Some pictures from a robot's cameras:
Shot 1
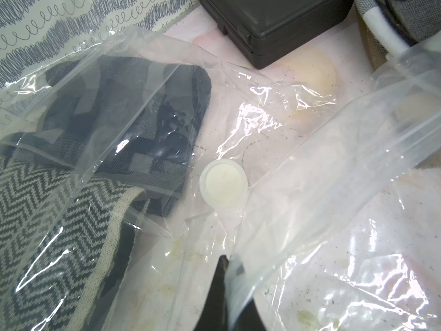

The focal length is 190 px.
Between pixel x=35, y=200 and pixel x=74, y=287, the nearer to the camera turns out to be pixel x=74, y=287.
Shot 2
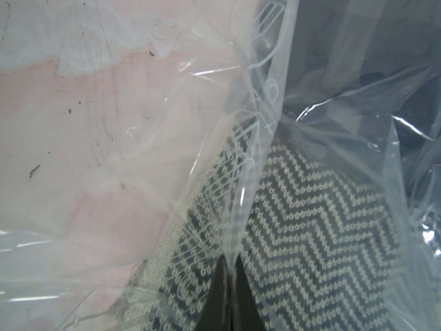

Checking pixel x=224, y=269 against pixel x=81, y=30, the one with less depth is pixel x=224, y=269.
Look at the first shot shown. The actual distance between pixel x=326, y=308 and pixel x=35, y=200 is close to 14 inches.
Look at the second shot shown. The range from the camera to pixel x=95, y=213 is 7 inches.
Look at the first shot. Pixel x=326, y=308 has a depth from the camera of 7 inches.
